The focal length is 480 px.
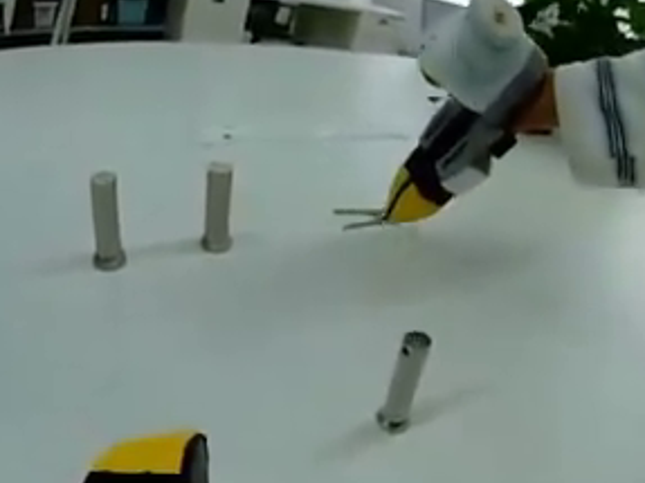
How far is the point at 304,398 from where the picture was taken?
25.5 centimetres

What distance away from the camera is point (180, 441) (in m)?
0.10

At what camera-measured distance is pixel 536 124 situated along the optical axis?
0.981 feet

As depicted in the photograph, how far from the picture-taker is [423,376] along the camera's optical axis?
27.9 cm

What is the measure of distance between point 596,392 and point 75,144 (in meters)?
0.55

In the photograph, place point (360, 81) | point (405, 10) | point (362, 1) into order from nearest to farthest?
1. point (360, 81)
2. point (362, 1)
3. point (405, 10)

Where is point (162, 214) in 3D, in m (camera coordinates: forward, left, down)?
(0.391, 0.138, -0.022)

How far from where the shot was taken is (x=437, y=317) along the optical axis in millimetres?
330

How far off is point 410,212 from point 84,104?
0.48 metres

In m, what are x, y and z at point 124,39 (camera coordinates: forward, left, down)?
(4.295, 2.149, -1.983)

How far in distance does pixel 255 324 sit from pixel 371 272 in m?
0.11

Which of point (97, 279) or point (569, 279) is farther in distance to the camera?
point (569, 279)

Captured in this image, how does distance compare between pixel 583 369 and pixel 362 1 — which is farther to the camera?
pixel 362 1

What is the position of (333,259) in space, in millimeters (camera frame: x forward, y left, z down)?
(375, -9, 14)

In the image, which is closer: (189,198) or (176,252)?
(176,252)

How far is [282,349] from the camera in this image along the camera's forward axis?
0.29m

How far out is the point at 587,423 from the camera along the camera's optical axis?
25.2cm

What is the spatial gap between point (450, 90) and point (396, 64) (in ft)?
3.20

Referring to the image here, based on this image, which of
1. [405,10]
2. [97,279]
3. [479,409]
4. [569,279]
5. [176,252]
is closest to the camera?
[479,409]

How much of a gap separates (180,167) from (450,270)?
283 mm

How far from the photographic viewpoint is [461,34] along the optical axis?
0.877 ft

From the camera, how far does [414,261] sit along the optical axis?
38.9cm

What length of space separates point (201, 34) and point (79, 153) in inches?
98.20
